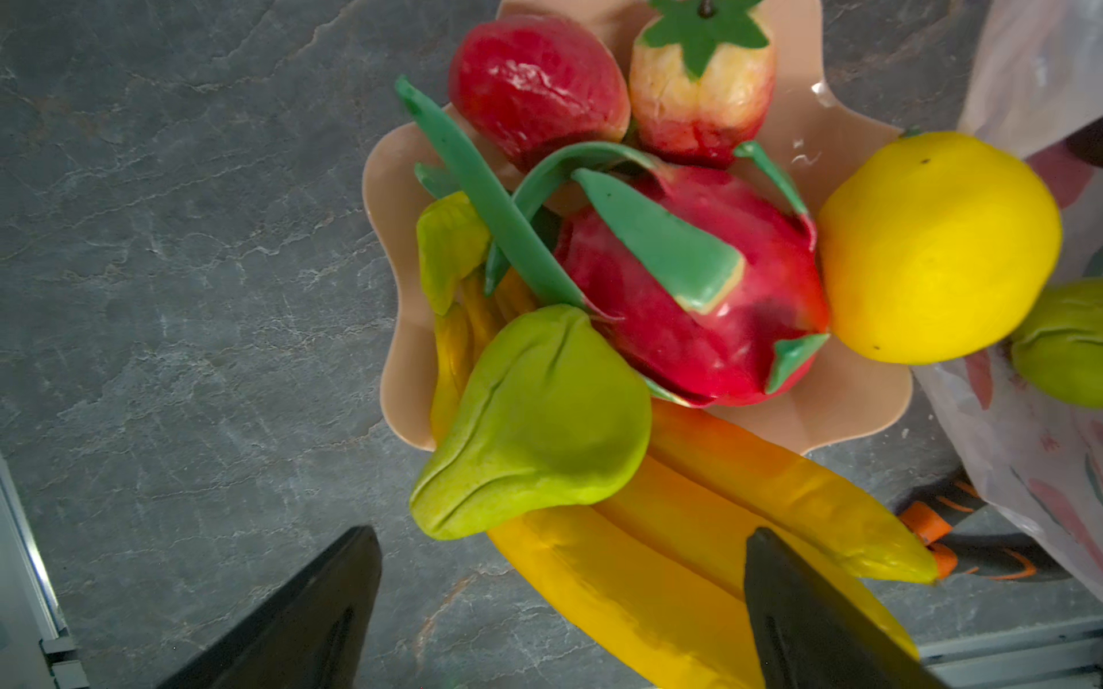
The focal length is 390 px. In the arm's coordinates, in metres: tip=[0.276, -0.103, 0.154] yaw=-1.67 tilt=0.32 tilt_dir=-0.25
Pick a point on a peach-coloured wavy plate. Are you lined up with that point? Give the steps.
Peach-coloured wavy plate: at (852, 395)
Spot straight below the gripper: (551, 494)
Error right in the image: about 0.150 m
Error up in the image: about 0.008 m
Image right, in the arm's axes = (cos(yaw), sin(yaw)) = (cos(-1.67), sin(-1.67)) = (-0.099, -0.995)
Image up, in the arm's axes = (-sin(yaw), cos(yaw)) = (0.995, -0.099)
Move = error right * image right + error up * image up = 0.150 * (-0.099, -0.995) + 0.008 * (0.995, -0.099) = (-0.007, -0.150) m
Target = tip + move = (0.276, -0.103) + (-0.007, -0.150) = (0.269, -0.253) m
Length of the move = sqrt((-0.007)^2 + (-0.150)^2) = 0.150 m
Lined up (within 0.02 m)? 0.150 >= 0.02, so no
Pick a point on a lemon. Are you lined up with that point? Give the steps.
Lemon: at (940, 225)
Spot straight below the gripper: (551, 494)
Error right in the image: about 0.128 m
Error up in the image: about 0.078 m
Image right, in the arm's axes = (cos(yaw), sin(yaw)) = (cos(-1.67), sin(-1.67)) = (-0.099, -0.995)
Image up, in the arm's axes = (-sin(yaw), cos(yaw)) = (0.995, -0.099)
Move = error right * image right + error up * image up = 0.128 * (-0.099, -0.995) + 0.078 * (0.995, -0.099) = (0.065, -0.135) m
Target = tip + move = (0.276, -0.103) + (0.065, -0.135) = (0.341, -0.238) m
Length of the move = sqrt(0.065^2 + (-0.135)^2) = 0.150 m
Lined up (within 0.02 m)? 0.150 >= 0.02, so no
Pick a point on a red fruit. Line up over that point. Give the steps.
Red fruit: at (537, 89)
Spot straight below the gripper: (551, 494)
Error right in the image: about -0.002 m
Error up in the image: about 0.121 m
Image right, in the arm's axes = (cos(yaw), sin(yaw)) = (cos(-1.67), sin(-1.67)) = (-0.099, -0.995)
Image up, in the arm's axes = (-sin(yaw), cos(yaw)) = (0.995, -0.099)
Move = error right * image right + error up * image up = -0.002 * (-0.099, -0.995) + 0.121 * (0.995, -0.099) = (0.121, -0.010) m
Target = tip + move = (0.276, -0.103) + (0.121, -0.010) = (0.397, -0.113) m
Length of the move = sqrt(0.121^2 + (-0.010)^2) = 0.121 m
Lined up before the move (within 0.02 m)? 0.121 >= 0.02, so no
